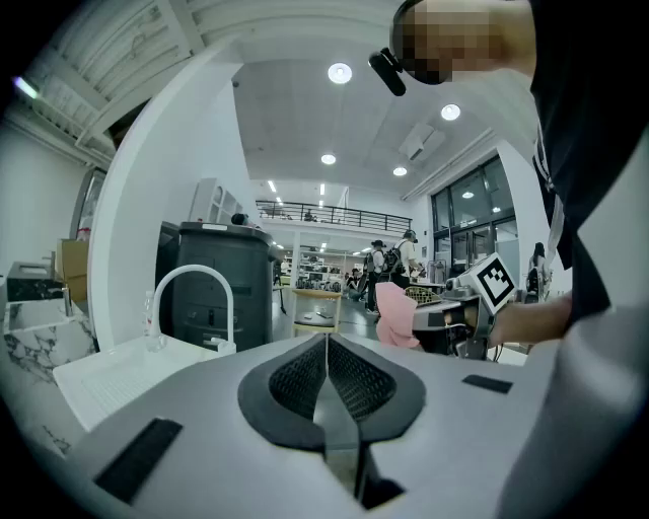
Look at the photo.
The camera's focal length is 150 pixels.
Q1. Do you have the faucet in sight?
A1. yes

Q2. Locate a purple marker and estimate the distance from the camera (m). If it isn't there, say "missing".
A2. missing

